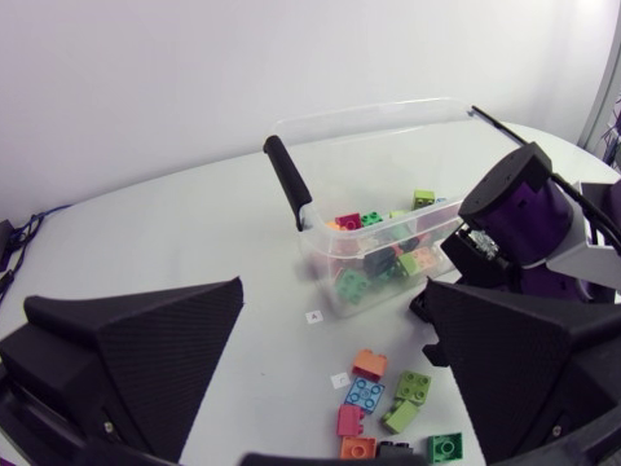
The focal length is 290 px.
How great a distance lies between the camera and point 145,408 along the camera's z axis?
0.050 meters

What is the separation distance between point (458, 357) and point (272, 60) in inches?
21.07

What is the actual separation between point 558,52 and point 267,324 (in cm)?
114.7

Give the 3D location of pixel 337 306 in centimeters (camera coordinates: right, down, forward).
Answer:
(2.8, 8.0, 31.4)

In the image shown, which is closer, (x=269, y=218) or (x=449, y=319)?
(x=449, y=319)

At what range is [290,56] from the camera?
0.467 meters

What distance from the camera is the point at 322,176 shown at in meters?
0.358

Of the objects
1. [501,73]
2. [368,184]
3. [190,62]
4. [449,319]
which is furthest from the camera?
[501,73]

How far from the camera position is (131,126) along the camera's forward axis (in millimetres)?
460

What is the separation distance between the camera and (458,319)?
79 millimetres

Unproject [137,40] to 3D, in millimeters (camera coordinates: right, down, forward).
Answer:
(-301, -312, 351)

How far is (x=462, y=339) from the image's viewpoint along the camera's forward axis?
0.076 meters

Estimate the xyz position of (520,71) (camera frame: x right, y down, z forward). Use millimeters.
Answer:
(624, -475, 610)

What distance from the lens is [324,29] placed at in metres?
0.442

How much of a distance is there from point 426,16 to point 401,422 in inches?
27.17

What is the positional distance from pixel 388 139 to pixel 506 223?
0.246m

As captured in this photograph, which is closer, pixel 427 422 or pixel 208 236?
pixel 427 422

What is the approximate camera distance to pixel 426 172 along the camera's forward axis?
41.5 cm

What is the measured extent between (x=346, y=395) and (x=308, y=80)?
0.525 meters

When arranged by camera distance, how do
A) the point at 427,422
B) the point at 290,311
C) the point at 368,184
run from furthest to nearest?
the point at 368,184 → the point at 290,311 → the point at 427,422

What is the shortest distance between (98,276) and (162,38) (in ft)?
1.326

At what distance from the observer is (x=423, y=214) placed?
0.201 metres

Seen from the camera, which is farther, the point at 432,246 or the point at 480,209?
the point at 432,246
